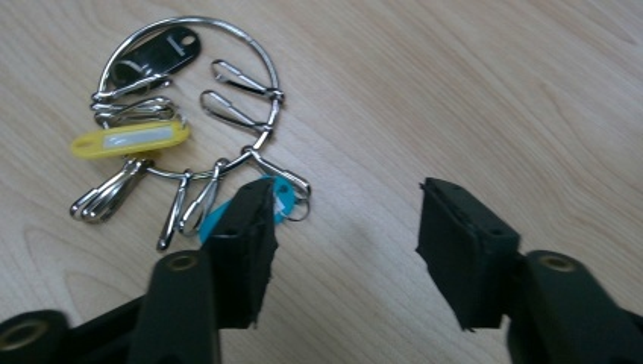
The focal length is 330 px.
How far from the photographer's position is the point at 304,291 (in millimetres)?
149

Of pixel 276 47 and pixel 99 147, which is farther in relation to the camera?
pixel 276 47

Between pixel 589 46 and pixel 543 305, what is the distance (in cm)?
19.3

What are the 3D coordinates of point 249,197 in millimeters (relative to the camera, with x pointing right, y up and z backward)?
(-19, -4, -87)

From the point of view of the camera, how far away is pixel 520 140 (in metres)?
0.17

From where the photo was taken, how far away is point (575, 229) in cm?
16.2

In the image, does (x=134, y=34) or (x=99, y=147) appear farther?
(x=134, y=34)

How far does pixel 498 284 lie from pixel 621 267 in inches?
5.60

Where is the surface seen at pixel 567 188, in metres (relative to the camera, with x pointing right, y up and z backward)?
(0.125, -0.004, -0.166)

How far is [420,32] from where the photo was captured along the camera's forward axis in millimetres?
177

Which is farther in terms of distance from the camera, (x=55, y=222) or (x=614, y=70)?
(x=614, y=70)

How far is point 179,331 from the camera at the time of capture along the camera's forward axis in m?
0.05

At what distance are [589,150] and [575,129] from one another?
0.01 meters

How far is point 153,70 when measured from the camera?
0.16 metres

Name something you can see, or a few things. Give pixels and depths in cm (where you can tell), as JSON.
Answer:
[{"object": "yellow tag", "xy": [131, 140], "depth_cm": 14.4}, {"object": "key ring", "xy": [188, 114]}, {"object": "blue tag", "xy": [281, 196]}, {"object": "black tag", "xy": [163, 50], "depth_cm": 16.4}]

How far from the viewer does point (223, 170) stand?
155mm

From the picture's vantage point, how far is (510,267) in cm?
6.9

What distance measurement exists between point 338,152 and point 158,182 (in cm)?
8.7
